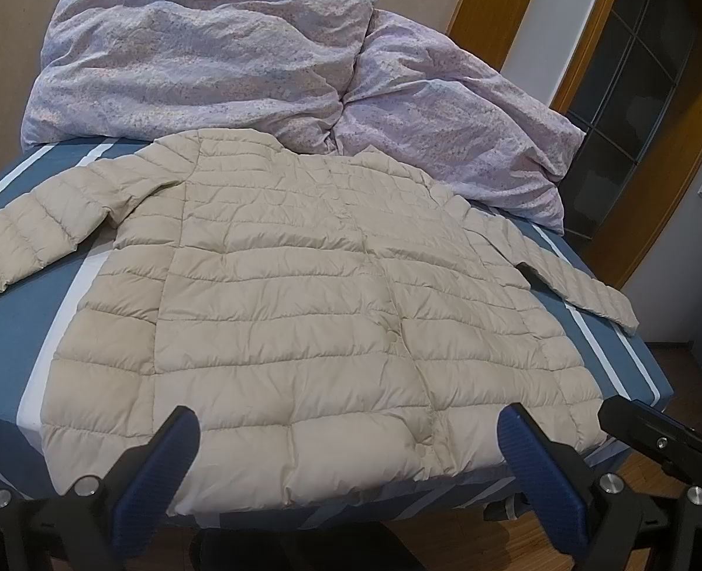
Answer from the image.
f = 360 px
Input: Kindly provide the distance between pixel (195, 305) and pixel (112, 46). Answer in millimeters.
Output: About 549 mm apart.
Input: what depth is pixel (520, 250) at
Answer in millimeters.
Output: About 536 mm from the camera.
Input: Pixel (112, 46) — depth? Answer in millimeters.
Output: It's 420 mm away.
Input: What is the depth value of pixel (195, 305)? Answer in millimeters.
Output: Roughly 268 mm from the viewpoint.
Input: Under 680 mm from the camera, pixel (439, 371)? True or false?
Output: true
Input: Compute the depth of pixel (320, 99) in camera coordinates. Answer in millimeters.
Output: 604 mm.
